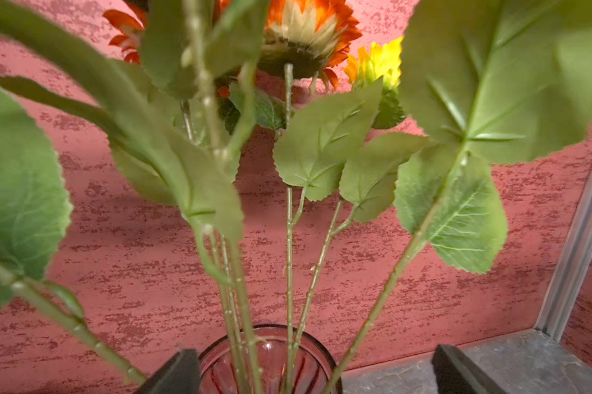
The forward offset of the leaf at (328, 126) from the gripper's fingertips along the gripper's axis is 12.7 cm.
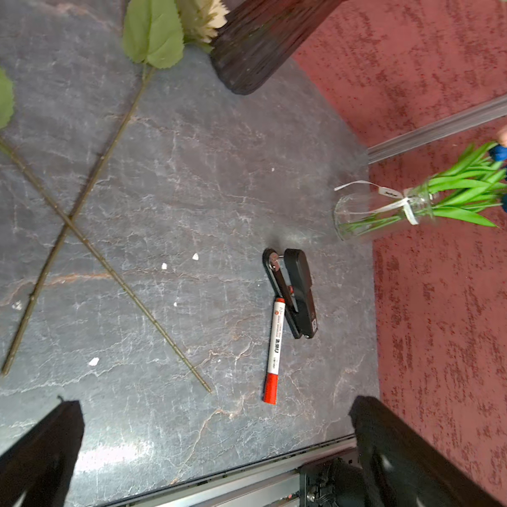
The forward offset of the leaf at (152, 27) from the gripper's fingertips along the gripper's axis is 33.6 cm.
